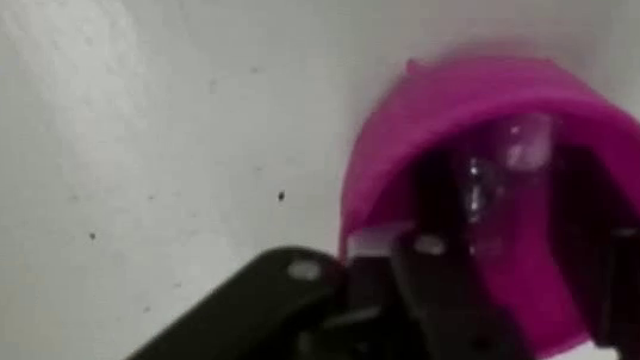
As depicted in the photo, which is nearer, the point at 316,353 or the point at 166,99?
the point at 316,353

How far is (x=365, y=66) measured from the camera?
163 millimetres

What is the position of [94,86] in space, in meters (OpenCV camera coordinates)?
(-0.040, -0.017, 0.156)

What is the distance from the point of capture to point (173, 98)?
0.525ft

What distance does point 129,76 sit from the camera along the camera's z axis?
15.6cm

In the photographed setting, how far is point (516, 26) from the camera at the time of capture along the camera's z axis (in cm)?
16.3

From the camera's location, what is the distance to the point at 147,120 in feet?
0.532

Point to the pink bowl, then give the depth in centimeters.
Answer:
(463, 103), 14.7 centimeters

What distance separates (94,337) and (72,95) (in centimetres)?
6.0

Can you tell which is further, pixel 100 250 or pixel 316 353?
pixel 100 250

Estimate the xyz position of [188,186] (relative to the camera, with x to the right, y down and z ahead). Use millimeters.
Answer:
(-26, 1, 173)

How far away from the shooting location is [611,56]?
0.560 feet

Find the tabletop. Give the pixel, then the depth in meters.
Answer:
[176,73], 0.157 meters

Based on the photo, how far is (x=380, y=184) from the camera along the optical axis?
14.9cm

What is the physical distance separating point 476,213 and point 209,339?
0.082 meters

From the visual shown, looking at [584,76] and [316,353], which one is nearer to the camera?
[316,353]

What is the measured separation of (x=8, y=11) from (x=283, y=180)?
0.060 m

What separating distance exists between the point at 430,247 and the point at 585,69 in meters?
0.066

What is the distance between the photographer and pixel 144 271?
0.602 feet
